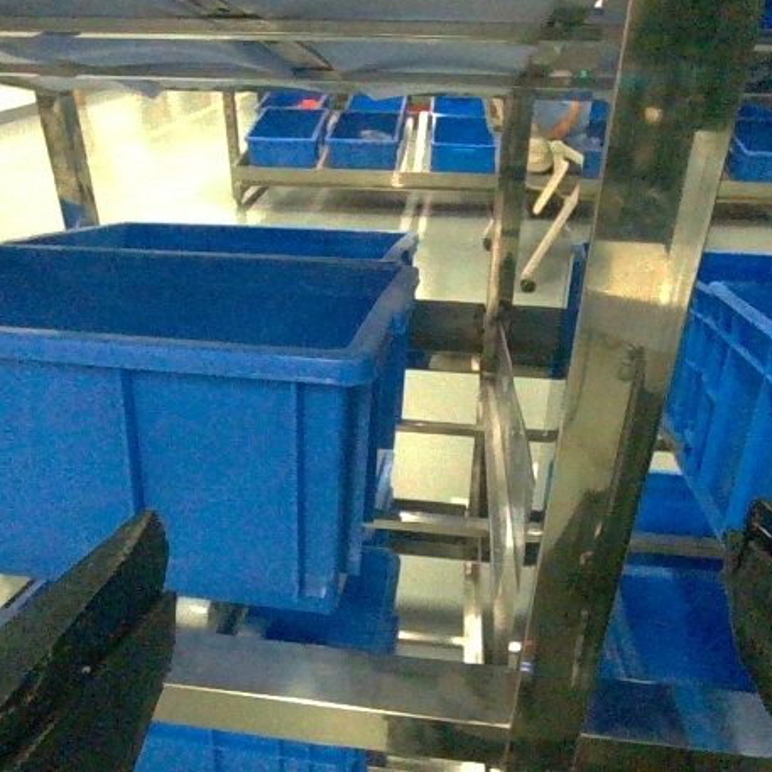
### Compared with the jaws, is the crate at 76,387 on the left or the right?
Left

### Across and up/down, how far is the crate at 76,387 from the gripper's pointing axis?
Left 19 centimetres / down 13 centimetres

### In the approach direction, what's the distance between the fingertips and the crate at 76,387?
26 centimetres

